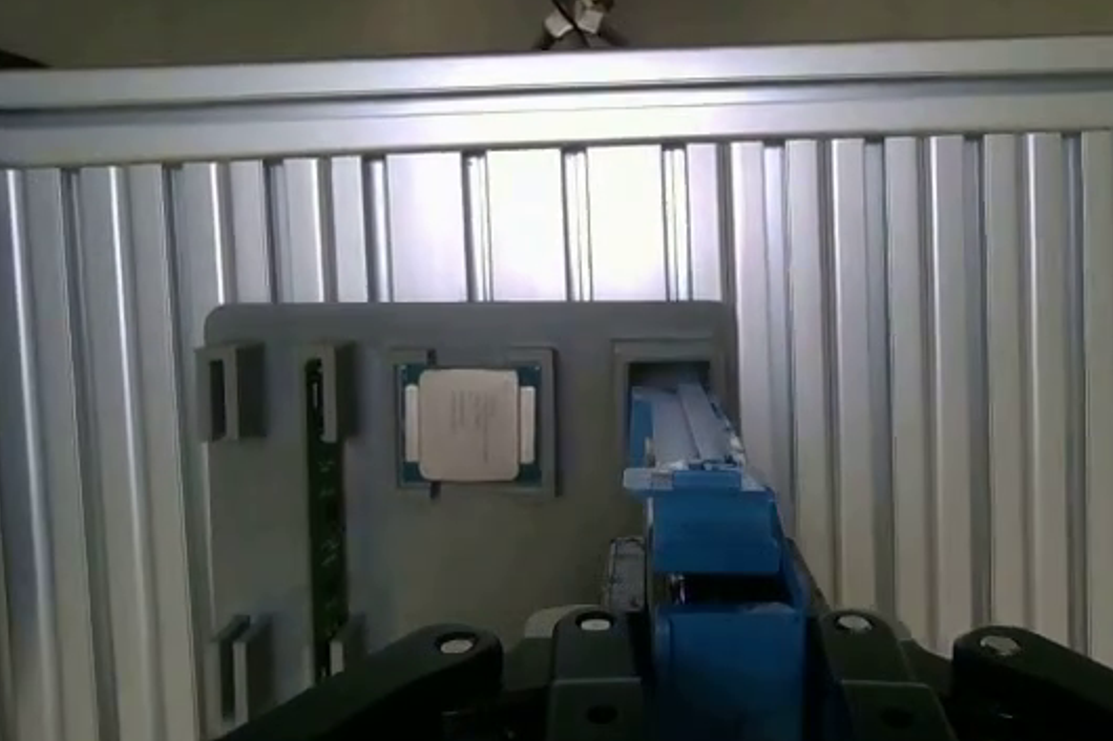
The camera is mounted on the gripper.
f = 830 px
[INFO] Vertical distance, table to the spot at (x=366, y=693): 240 mm
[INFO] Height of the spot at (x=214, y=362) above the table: 28 mm
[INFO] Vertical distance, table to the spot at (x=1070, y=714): 240 mm
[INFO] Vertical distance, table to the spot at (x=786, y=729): 223 mm
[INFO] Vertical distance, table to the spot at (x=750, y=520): 209 mm
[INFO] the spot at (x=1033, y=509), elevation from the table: 0 mm
